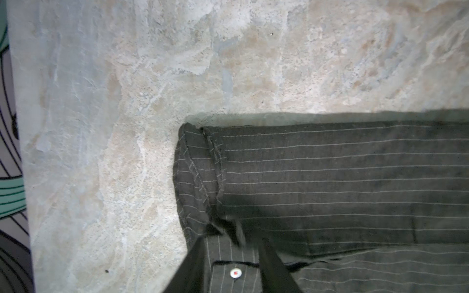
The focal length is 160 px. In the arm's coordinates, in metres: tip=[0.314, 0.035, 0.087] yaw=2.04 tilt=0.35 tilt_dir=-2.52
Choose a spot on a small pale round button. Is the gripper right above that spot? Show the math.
Small pale round button: at (235, 273)
Where the gripper would land: (233, 195)
Offset right in the picture ≈ 0.002 m
Offset up in the picture ≈ -0.068 m
Picture right, in the arm's axes = (cos(yaw), sin(yaw)) = (cos(2.04), sin(2.04)) = (-0.452, 0.892)
Picture up, in the arm's axes = (-sin(yaw), cos(yaw)) = (-0.892, -0.452)
Move = offset right × picture right + offset up × picture up = 0.002 × (-0.452, 0.892) + (-0.068) × (-0.892, -0.452) = (0.060, 0.033) m
Target = tip + move = (0.314, 0.035) + (0.060, 0.033) = (0.374, 0.068) m
Length of the move = √(0.060² + 0.033²) = 0.068 m
Lined up (within 0.02 m)? 0.068 ≥ 0.02, so no
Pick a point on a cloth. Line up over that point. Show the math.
Cloth: at (354, 194)
Where the gripper would land: (233, 195)
Offset right in the picture ≈ 0.122 m
Offset up in the picture ≈ 0.000 m
Picture right, in the arm's axes = (cos(yaw), sin(yaw)) = (cos(2.04), sin(2.04)) = (-0.452, 0.892)
Picture up, in the arm's axes = (-sin(yaw), cos(yaw)) = (-0.892, -0.452)
Move = offset right × picture right + offset up × picture up = 0.122 × (-0.452, 0.892) + 0.000 × (-0.892, -0.452) = (-0.055, 0.109) m
Target = tip + move = (0.314, 0.035) + (-0.055, 0.109) = (0.259, 0.144) m
Length of the move = √((-0.055)² + 0.109²) = 0.122 m
Lined up to begin with (within 0.02 m)? 0.122 ≥ 0.02, so no
